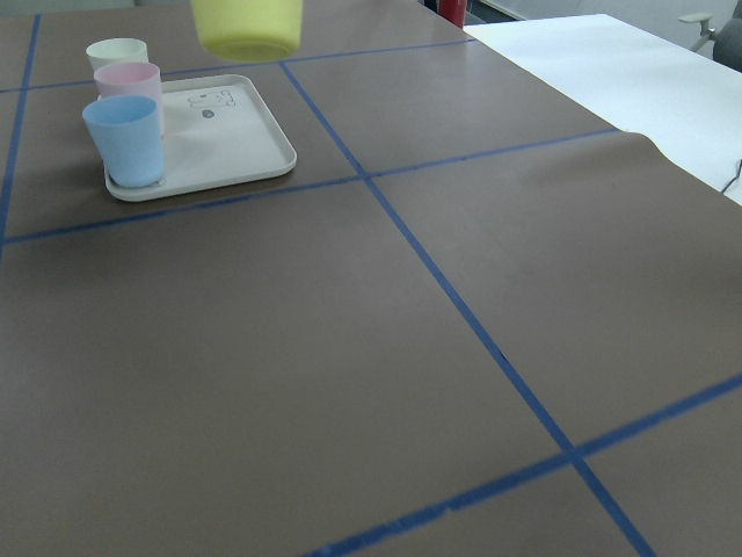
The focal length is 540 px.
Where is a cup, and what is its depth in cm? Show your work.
Position in the image: (130, 147)
Opposite edges: (117, 97), (131, 187)
Size in pixels = √((131 − 117)² + (187 − 97)²) = 91 px
Actual size ≈ 10.3 cm
Depth = focal length × actual size ÷ size in pixels = 540 × 10.3 ÷ 91 = 61.1 cm
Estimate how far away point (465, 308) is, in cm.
49.2
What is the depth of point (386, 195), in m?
0.63
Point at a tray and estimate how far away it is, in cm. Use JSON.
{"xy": [225, 139], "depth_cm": 71.1}
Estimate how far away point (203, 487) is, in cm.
35.6
